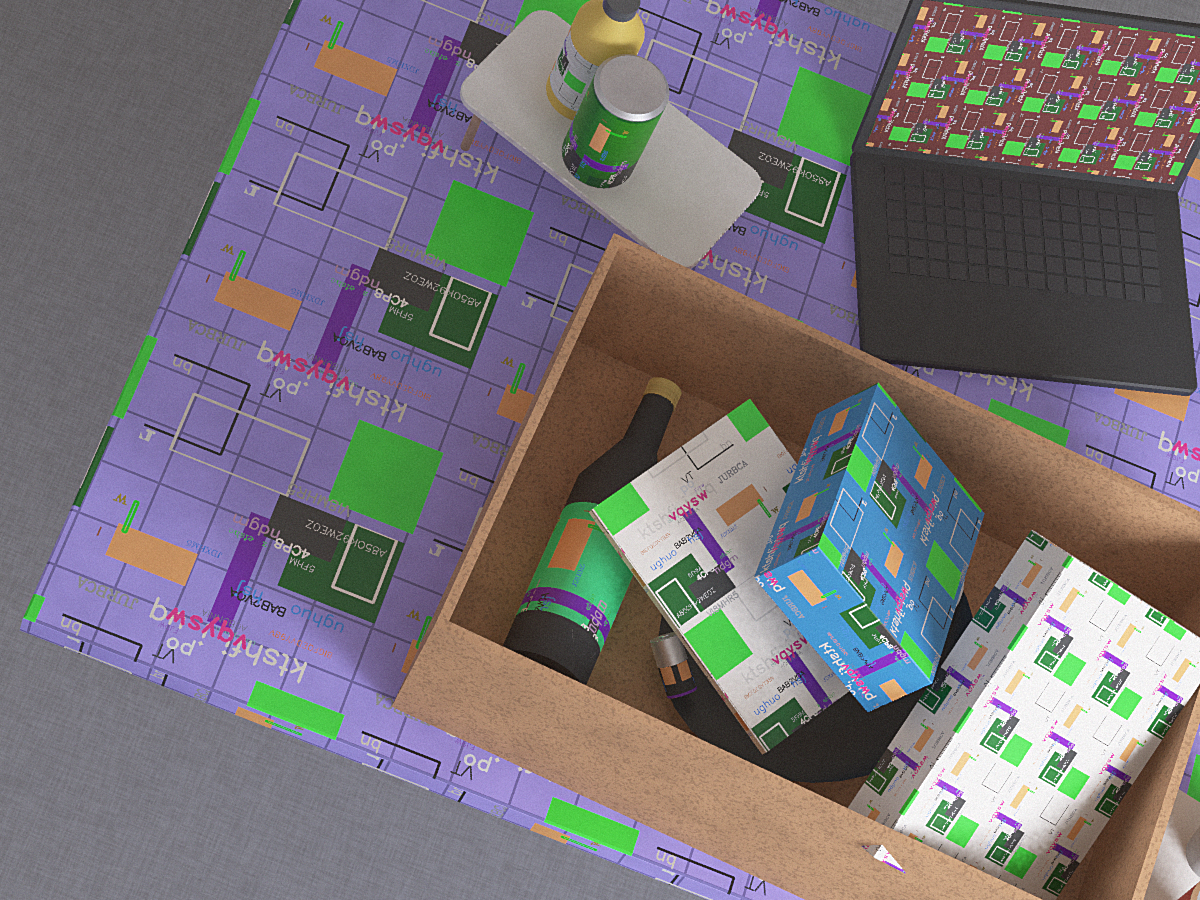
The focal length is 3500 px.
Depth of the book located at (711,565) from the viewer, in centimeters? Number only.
285

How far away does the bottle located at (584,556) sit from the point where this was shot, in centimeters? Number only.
288

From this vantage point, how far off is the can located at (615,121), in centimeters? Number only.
295

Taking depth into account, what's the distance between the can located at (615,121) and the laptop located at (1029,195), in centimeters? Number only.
48

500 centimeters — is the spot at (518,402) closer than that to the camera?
yes

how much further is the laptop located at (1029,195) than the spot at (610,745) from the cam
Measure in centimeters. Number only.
46

